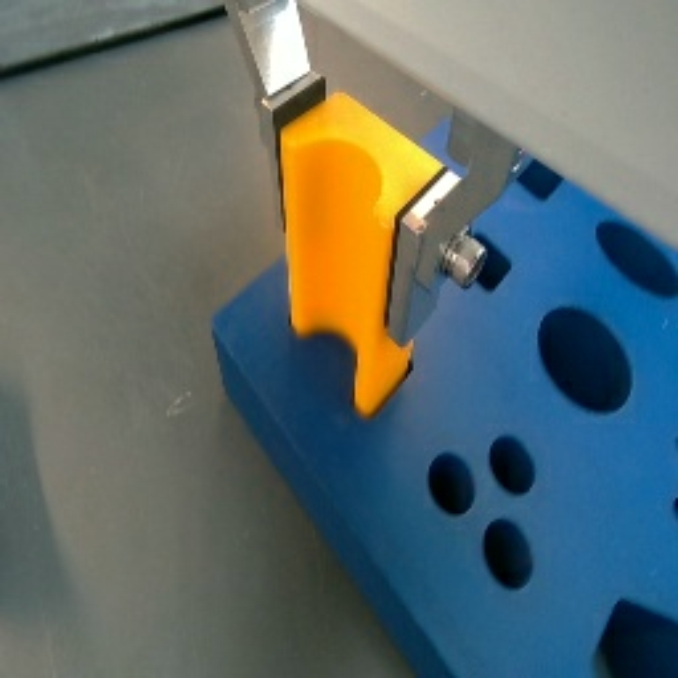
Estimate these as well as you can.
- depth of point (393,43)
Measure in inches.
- about 3.3 inches
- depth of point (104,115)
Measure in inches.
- about 12.0 inches
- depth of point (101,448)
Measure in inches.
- about 8.1 inches
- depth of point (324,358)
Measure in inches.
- about 7.0 inches
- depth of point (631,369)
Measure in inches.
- about 7.3 inches
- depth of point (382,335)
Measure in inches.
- about 5.8 inches
